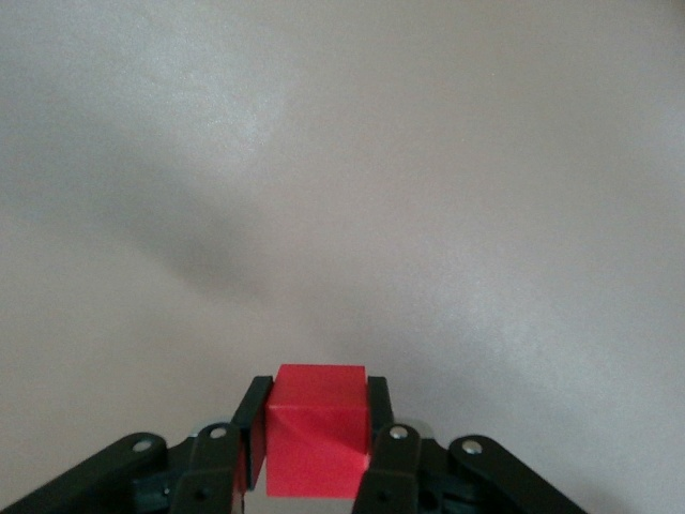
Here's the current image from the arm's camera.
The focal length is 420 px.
Of the spot at (321,246) and the small bright red solid cube at (313,443), the lower depth value goes to the small bright red solid cube at (313,443).
Of the spot at (279,484) and the spot at (487,144), the lower depth value goes to the spot at (279,484).
Of the spot at (613,498) and the spot at (54,488), the lower depth value goes to the spot at (54,488).
From the lens, the spot at (531,242) is about 29.0 cm away.
From the viewpoint of this photo, the spot at (193,117) is 26.7 cm away.
Between the small bright red solid cube at (313,443) and the spot at (321,246), the distance is 16.2 cm.
Measured in 3D, the distance from the spot at (193,117) to the spot at (487,144) is 19.6 cm.
